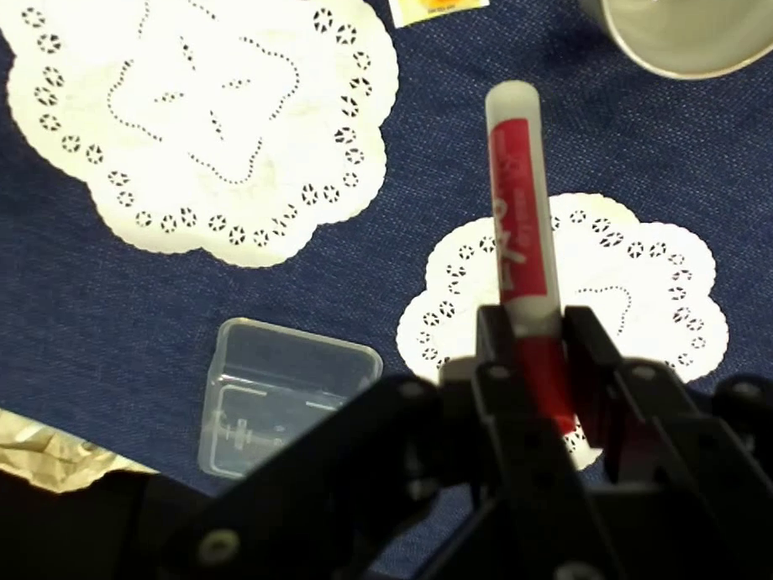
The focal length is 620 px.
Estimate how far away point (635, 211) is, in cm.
42.1
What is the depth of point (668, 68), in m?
0.261
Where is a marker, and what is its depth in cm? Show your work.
Location: (527, 276)
Edge pixels: (497, 261), (553, 255)
Span in pixels = sqrt((553 - 497)^2 + (261 - 255)^2) = 56 px
Real span: about 1.6 cm
Distance = focal length * real span / span in pixels = 620 * 1.6 / 56 = 17.7 cm
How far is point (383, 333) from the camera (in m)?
0.486
